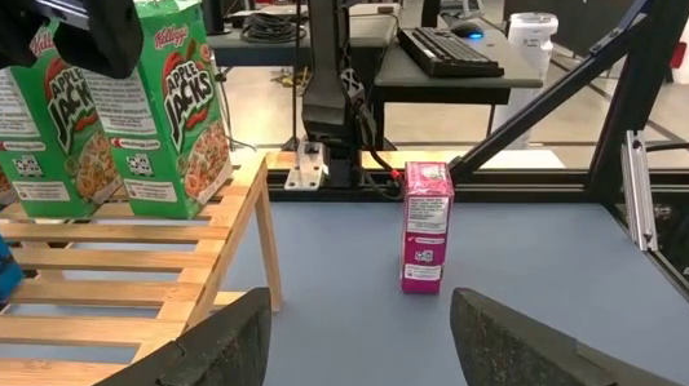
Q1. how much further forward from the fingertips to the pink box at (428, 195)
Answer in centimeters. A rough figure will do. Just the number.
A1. 27

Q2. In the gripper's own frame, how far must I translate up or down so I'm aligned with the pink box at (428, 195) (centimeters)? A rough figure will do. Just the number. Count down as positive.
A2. 4

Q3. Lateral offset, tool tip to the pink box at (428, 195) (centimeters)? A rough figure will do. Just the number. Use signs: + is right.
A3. 8

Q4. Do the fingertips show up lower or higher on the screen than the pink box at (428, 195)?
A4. Lower

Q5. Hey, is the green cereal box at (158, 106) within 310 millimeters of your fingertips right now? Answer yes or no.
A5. Yes

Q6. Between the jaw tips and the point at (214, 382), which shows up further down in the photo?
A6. The point at (214, 382)

